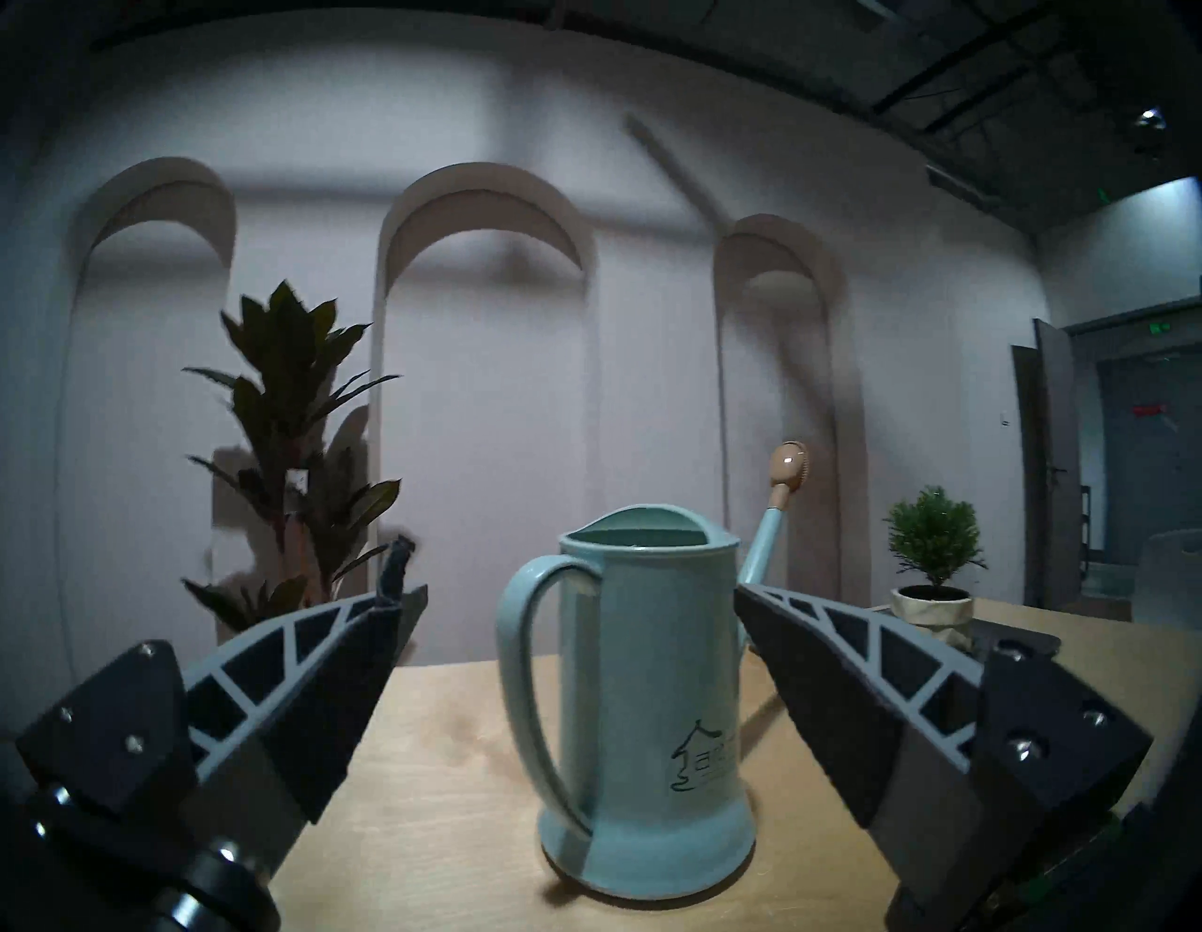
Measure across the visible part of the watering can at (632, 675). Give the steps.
Actual span: about 23.0 cm
Opposite edges: (602, 892), (657, 505)
Span in pixels = sqrt((657 - 602)^2 + (892 - 505)^2) = 391 px
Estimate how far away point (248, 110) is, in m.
1.342
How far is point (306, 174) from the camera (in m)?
1.407
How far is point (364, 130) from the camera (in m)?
1.472
